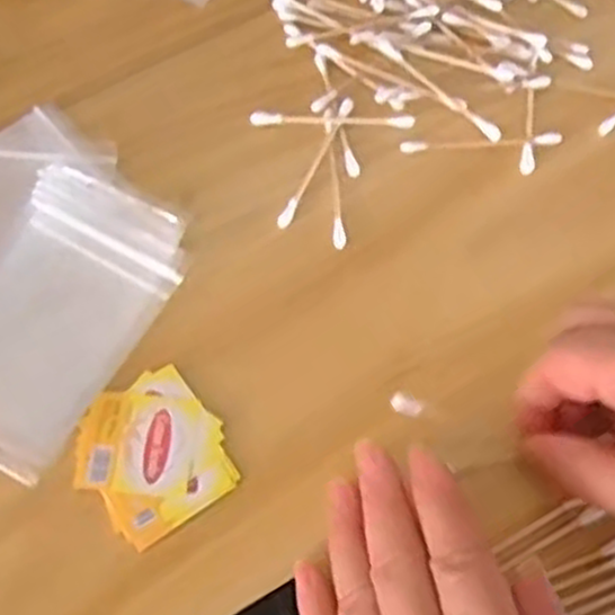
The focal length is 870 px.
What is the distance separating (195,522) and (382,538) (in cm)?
7.3

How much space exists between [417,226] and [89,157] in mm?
148

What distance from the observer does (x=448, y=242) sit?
0.38 m

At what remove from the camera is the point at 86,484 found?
32.2cm

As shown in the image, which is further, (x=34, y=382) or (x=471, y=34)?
(x=471, y=34)

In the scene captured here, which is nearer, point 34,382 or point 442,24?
point 34,382

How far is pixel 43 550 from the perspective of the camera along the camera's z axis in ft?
1.03

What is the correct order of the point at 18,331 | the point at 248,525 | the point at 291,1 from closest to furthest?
the point at 248,525 < the point at 18,331 < the point at 291,1

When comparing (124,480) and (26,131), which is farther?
(26,131)

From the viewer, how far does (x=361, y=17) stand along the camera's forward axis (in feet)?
1.40

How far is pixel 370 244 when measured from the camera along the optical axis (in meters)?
0.38

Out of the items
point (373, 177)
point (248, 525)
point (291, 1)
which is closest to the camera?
point (248, 525)

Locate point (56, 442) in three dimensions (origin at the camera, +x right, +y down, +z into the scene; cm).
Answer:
(-9.6, 5.2, 33.1)

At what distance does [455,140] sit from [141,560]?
22.7 centimetres

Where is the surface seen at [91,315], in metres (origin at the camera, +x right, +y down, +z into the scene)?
(-0.088, 0.004, 0.354)

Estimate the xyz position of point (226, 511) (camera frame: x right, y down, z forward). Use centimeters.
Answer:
(-3.0, 7.7, 32.2)

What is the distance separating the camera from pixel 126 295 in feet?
1.17

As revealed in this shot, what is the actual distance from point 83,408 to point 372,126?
0.18 metres

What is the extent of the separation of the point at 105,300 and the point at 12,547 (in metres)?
0.10

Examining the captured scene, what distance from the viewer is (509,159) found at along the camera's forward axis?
395 millimetres

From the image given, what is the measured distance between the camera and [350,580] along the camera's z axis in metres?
0.29

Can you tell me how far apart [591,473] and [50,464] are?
197 mm

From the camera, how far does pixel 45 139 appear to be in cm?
39.2
